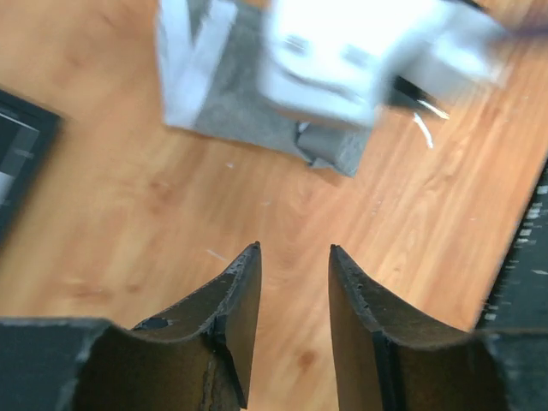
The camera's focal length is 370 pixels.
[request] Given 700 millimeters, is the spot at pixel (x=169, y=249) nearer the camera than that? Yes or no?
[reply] yes
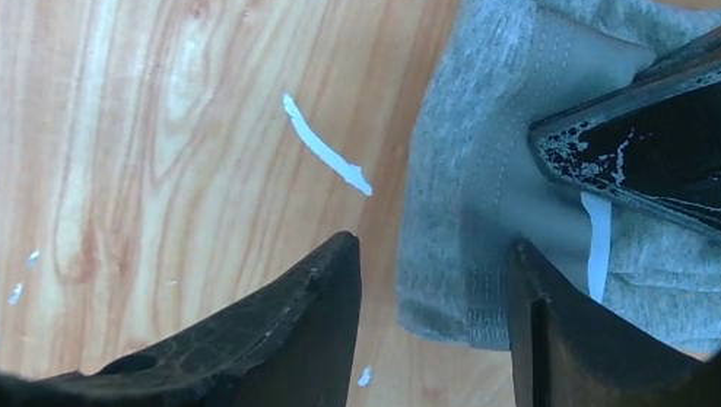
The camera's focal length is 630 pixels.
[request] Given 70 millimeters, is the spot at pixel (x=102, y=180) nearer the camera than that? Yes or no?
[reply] no
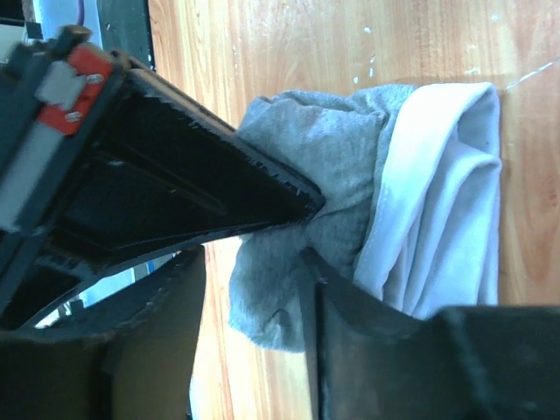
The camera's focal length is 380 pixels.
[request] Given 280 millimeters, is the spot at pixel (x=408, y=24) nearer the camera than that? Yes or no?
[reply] yes
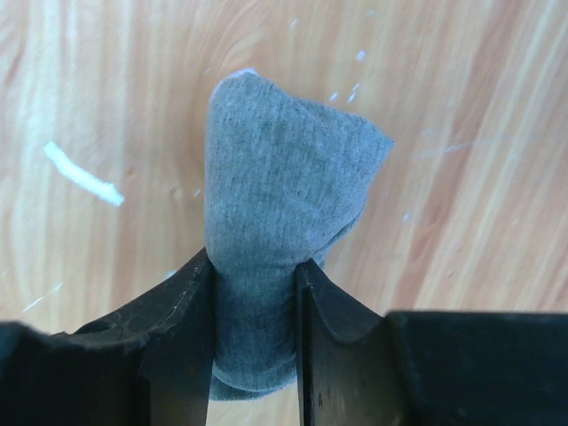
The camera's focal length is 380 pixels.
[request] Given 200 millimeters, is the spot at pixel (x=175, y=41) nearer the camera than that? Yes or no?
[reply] yes
